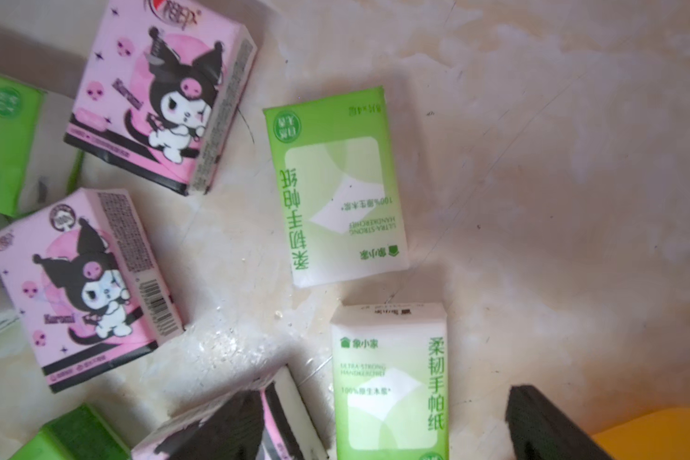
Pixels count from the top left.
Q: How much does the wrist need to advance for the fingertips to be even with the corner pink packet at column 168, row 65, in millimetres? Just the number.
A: 82
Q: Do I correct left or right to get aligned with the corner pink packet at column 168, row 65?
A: left
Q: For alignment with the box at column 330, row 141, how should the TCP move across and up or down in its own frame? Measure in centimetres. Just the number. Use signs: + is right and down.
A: [-2.1, -6.3]
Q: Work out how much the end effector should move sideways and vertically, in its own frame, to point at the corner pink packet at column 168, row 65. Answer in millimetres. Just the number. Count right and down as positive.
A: [-88, -89]
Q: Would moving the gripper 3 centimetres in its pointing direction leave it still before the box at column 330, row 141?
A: Yes
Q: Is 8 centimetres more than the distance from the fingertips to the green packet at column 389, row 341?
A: Yes
